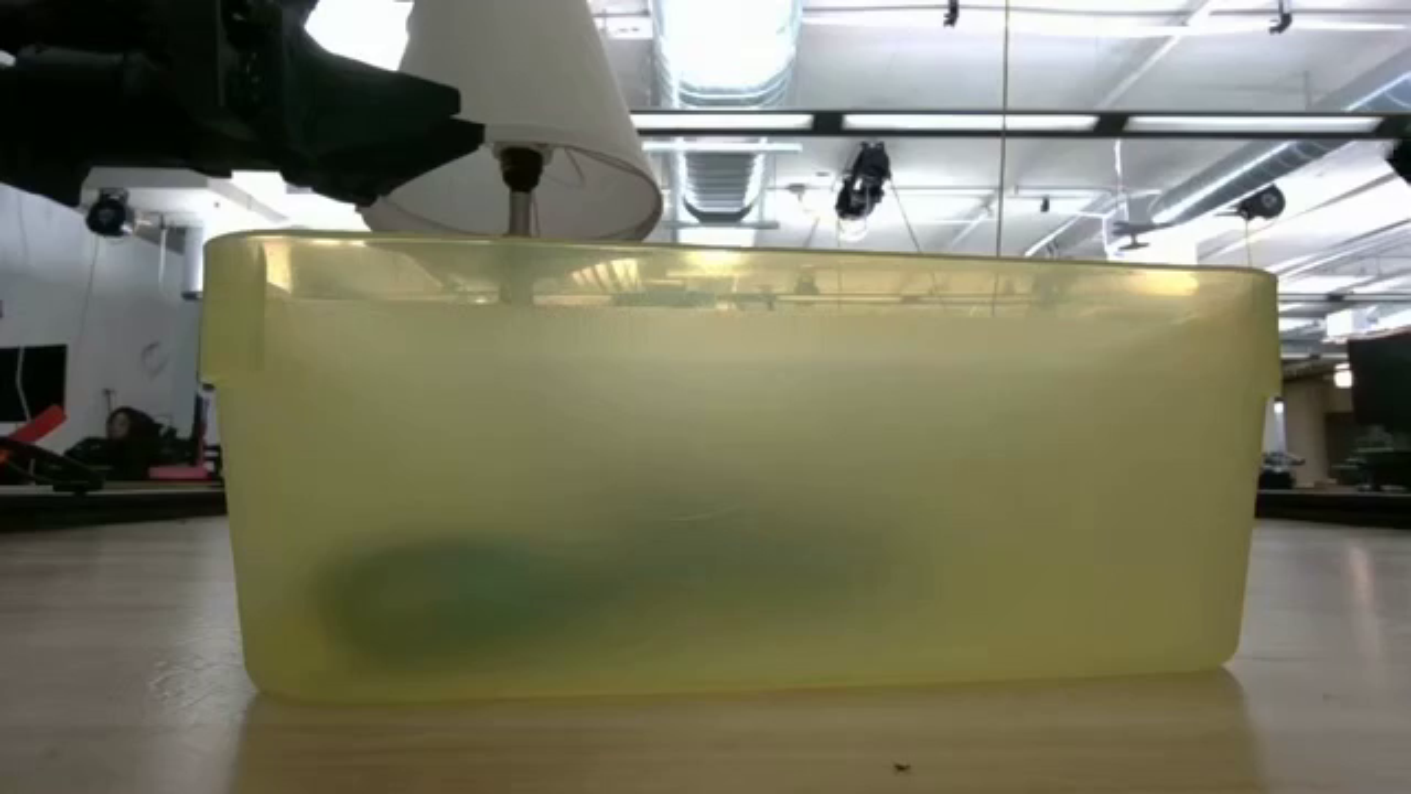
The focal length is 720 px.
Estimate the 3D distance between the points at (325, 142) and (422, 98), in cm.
4.8
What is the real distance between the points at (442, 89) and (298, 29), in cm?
6.2
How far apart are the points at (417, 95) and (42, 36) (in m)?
0.190
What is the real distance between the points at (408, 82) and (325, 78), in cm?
3.6
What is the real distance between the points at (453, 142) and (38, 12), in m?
0.197
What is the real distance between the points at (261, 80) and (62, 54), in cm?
11.8
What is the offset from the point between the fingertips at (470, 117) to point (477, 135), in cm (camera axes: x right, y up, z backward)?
-0.5, 0.1, -2.8
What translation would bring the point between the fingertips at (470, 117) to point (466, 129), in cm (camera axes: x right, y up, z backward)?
-1.1, 0.4, -2.7
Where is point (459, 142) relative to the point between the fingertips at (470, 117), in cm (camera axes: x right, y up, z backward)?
-1.5, -0.3, -2.7
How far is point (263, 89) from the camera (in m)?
0.310
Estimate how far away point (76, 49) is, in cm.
34.3
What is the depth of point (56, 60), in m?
0.337
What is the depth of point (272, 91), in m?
0.310
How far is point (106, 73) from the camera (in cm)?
33.7
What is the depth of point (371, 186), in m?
0.412
